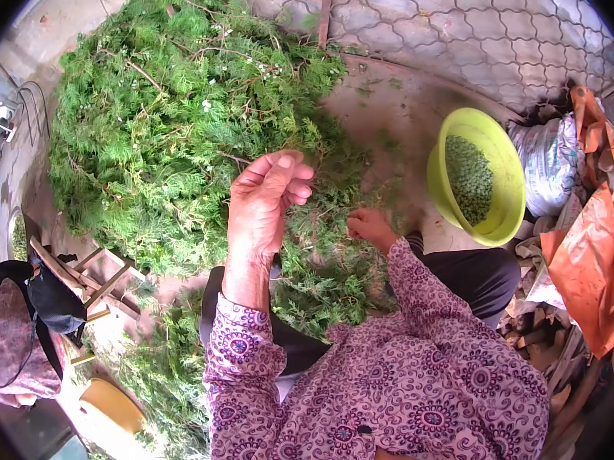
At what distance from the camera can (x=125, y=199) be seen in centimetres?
55.2

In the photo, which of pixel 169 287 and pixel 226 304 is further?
pixel 169 287

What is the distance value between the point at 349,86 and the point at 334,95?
0.270 feet

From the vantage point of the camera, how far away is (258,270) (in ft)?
0.787

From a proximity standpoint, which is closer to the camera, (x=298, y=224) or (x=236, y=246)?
(x=236, y=246)

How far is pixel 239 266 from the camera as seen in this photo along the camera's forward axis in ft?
0.752

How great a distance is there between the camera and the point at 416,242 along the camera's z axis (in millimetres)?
730

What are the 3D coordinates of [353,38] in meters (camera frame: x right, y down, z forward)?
(0.182, -0.755, 0.687)

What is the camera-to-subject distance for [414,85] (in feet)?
2.465

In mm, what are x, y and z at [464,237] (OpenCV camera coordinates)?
(601, 30, 759)

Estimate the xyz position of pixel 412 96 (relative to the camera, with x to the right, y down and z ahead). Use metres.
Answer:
(0.412, -0.523, 0.750)

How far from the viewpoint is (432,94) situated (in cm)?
75.8

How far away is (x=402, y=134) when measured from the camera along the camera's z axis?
75.3cm

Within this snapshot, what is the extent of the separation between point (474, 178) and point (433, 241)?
29.4 cm

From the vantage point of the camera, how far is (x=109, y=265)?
2.256 ft

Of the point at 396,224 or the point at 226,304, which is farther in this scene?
the point at 396,224

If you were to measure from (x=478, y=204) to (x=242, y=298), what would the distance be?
886mm

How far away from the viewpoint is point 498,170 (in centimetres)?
69.6

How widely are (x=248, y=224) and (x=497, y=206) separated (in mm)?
948

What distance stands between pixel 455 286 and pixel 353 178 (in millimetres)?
443

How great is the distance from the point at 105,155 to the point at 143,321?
61.0 cm
